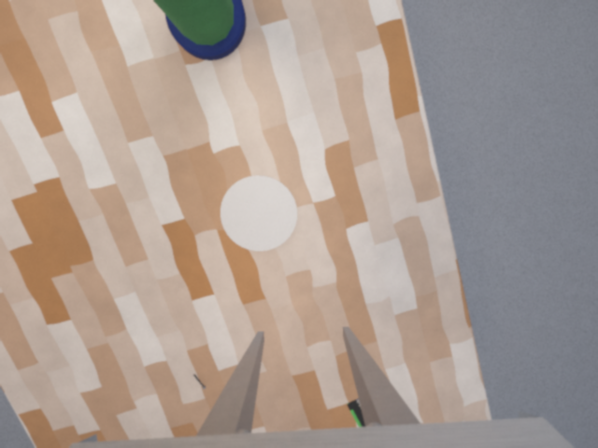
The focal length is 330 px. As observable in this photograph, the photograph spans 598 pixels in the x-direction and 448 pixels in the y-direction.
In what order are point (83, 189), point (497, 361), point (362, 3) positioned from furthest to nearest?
point (497, 361) → point (83, 189) → point (362, 3)

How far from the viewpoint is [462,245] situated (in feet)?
4.45

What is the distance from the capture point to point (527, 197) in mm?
1325

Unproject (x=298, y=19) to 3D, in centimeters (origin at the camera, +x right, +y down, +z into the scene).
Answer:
(-0.1, -24.6, 39.9)

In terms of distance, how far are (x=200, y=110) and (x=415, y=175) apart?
0.949ft

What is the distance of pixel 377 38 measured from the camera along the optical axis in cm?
40.7

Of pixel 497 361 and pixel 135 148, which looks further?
pixel 497 361

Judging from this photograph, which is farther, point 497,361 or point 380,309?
point 497,361

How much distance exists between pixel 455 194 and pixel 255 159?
3.642ft

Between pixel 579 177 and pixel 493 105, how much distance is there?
0.47 metres

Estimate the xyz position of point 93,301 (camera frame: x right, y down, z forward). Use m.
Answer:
(-0.283, 0.106, 0.460)

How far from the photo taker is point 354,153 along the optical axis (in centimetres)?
43.3

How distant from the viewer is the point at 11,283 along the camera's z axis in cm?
45.0

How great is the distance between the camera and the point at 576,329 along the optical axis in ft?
4.76

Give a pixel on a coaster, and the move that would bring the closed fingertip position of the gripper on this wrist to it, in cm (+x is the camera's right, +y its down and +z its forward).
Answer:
[259, 213], offset (-5.5, -7.2, 26.3)

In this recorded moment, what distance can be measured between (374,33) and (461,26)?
3.413ft

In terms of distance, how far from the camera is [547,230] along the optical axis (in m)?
1.35

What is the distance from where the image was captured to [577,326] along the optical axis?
1.45m
